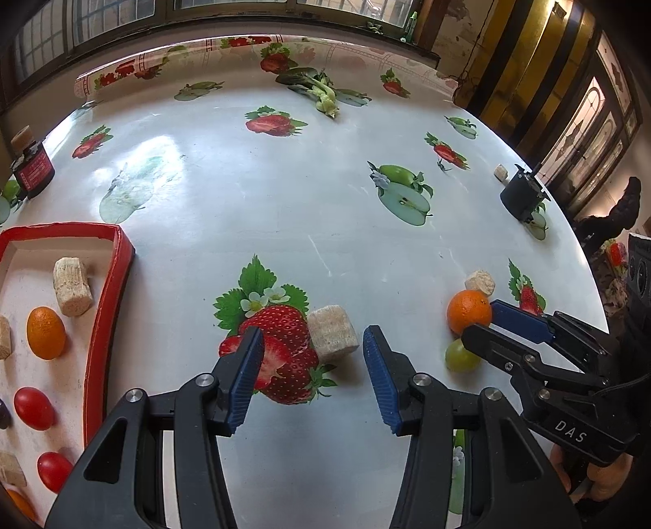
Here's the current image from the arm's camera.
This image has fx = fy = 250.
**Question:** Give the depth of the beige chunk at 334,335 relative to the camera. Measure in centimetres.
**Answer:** 12.7 cm

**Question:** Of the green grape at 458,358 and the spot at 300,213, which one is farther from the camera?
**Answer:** the spot at 300,213

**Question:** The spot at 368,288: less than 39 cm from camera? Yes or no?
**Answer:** yes

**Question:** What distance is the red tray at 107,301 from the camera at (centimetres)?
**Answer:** 10.7 cm

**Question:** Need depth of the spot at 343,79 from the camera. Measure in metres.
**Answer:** 0.403 m

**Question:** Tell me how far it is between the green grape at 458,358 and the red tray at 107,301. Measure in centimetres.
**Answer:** 21.9 cm

